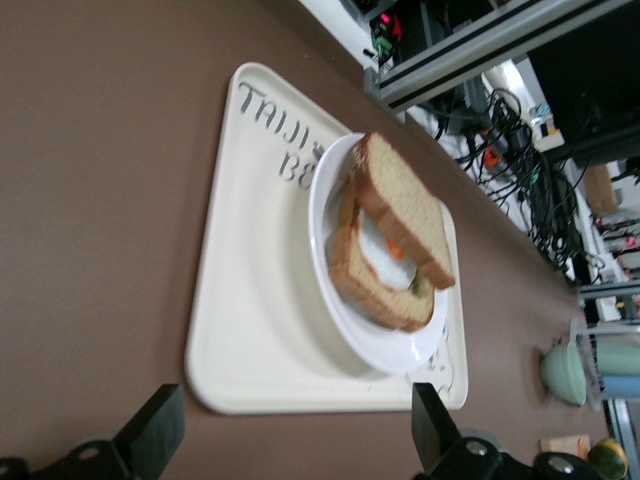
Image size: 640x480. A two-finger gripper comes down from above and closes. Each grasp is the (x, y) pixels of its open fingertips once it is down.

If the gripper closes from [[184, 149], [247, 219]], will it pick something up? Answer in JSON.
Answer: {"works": true}

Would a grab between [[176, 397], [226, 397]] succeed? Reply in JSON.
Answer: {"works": false, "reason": "slips"}

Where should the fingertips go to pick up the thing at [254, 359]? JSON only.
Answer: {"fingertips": [[195, 211], [235, 221]]}

